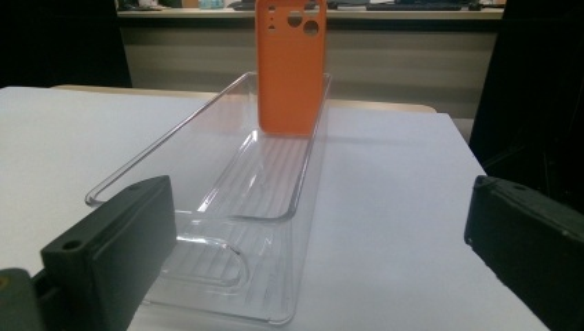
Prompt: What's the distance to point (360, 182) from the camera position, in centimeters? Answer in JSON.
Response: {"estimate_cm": 27.8}

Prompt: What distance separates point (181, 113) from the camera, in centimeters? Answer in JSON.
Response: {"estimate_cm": 44.0}

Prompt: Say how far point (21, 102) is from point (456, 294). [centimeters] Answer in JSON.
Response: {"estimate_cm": 66.3}

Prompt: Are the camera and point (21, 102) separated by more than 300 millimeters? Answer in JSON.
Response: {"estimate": true}

